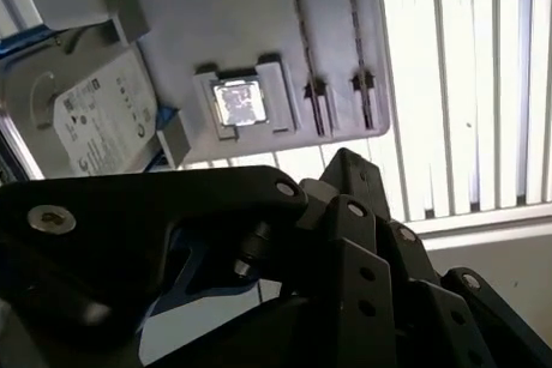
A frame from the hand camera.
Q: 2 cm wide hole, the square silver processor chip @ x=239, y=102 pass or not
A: no
